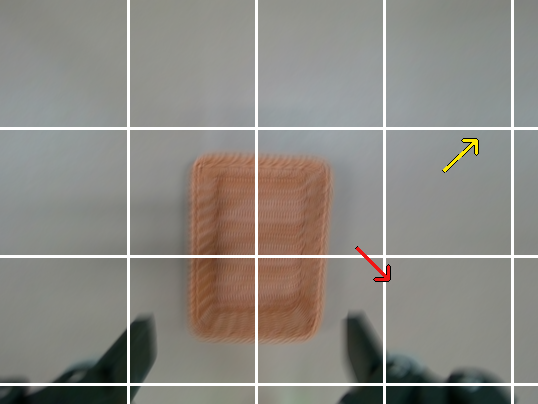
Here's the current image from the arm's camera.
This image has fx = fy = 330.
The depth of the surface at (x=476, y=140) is 623 mm.
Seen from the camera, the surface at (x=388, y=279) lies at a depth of 659 mm.
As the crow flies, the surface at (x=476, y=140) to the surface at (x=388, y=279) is 320 mm.
